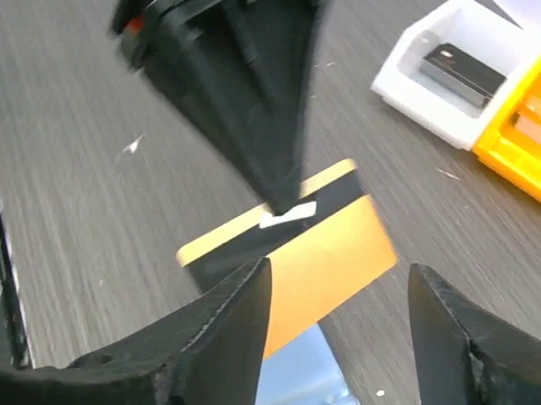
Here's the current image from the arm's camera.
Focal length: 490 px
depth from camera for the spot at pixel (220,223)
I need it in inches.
Somewhere near 15.3 inches.
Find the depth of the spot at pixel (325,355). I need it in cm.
Depth: 32.0 centimeters.
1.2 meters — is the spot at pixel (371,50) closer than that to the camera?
yes
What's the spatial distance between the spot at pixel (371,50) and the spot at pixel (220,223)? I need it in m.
That's roughly 0.323 meters.
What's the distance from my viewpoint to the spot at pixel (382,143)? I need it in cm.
48.0 centimeters.
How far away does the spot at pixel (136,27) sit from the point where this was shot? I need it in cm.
Depth: 19.1 centimeters.
